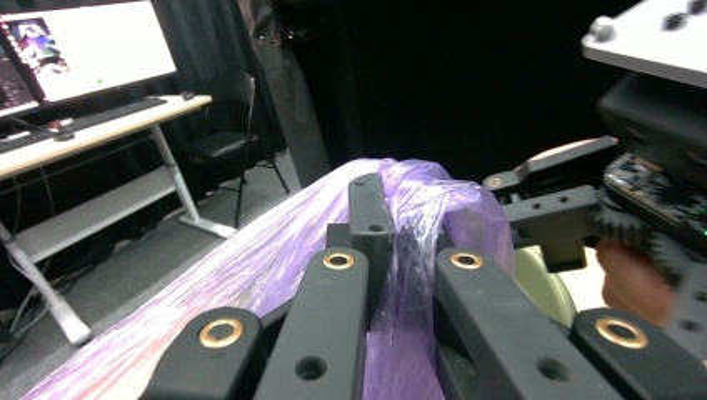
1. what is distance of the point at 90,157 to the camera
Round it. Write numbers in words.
One hundred seventy-nine centimetres
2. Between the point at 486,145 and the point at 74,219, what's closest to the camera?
The point at 486,145
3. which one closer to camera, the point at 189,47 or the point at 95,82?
The point at 95,82
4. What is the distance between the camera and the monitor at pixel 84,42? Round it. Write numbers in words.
One hundred fifty-seven centimetres
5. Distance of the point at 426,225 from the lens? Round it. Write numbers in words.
Nine centimetres
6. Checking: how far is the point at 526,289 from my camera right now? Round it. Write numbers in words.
Twenty-five centimetres
